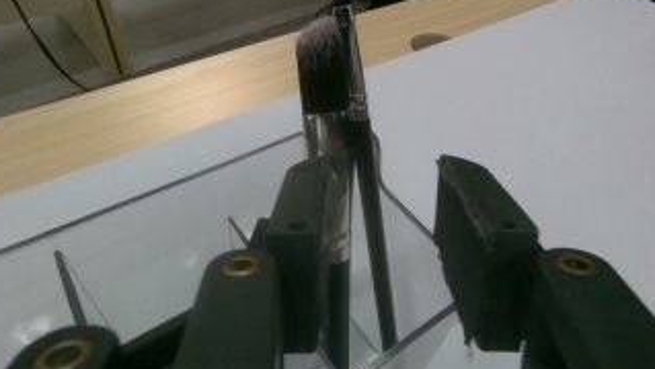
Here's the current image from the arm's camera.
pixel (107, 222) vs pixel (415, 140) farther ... Pixel (415, 140)
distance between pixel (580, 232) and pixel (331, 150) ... 19.5 cm
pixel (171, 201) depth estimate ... 11.4 cm
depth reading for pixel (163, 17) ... 151.9 cm
